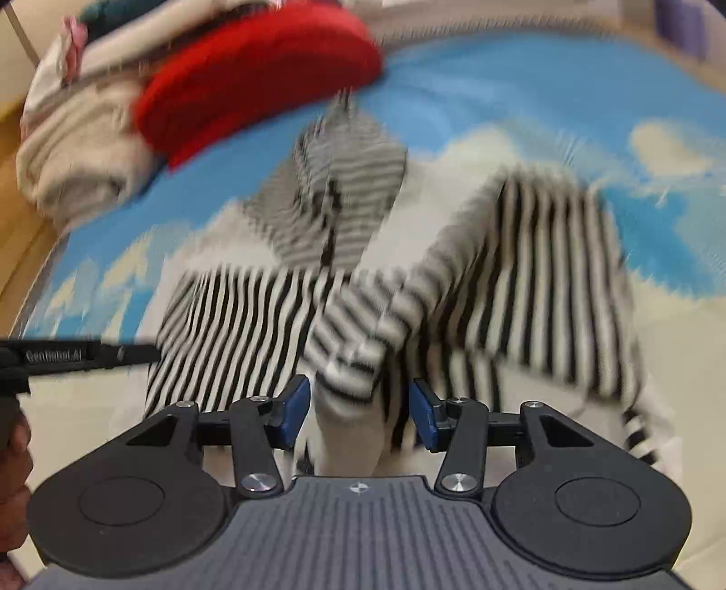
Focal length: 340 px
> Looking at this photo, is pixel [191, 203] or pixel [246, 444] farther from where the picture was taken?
pixel [191, 203]
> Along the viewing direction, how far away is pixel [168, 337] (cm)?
34 cm
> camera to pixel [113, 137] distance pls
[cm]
62 cm
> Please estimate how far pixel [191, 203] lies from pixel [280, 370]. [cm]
44 cm
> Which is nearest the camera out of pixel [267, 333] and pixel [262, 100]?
pixel [267, 333]
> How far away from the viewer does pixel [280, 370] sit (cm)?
27 cm
